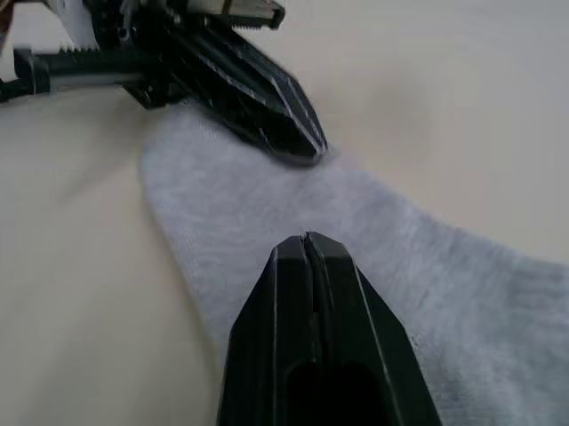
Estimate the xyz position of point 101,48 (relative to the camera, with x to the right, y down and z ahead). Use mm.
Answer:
(-87, -76, 163)

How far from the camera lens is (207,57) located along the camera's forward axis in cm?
14.3

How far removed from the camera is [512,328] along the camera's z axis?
0.076m

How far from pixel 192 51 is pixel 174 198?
6.4 cm

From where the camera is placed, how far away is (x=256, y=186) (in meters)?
0.121

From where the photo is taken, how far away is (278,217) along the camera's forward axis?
112 millimetres

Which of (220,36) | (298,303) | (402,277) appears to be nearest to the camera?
(298,303)

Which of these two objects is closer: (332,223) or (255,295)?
(255,295)

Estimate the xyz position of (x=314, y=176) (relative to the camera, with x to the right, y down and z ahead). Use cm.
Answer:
(1.1, -1.2, 13.1)

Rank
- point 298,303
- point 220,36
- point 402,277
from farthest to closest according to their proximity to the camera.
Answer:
point 220,36
point 402,277
point 298,303

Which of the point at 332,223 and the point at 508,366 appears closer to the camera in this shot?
the point at 508,366

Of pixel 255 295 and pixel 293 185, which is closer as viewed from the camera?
pixel 255 295

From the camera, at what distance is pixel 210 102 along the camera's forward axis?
0.496ft

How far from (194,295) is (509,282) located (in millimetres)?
83

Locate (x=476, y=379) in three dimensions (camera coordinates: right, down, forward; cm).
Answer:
(4.0, 3.5, 7.1)

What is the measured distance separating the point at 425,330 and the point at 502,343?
0.62 inches

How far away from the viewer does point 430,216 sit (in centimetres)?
10.1

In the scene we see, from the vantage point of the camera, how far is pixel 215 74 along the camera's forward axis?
0.143 meters

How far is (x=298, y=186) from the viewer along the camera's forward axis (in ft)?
0.396

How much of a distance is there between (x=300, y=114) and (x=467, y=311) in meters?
0.089

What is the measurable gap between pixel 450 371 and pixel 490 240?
0.038 m

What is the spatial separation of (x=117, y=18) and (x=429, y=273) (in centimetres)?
16.7

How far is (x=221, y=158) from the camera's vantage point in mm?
140
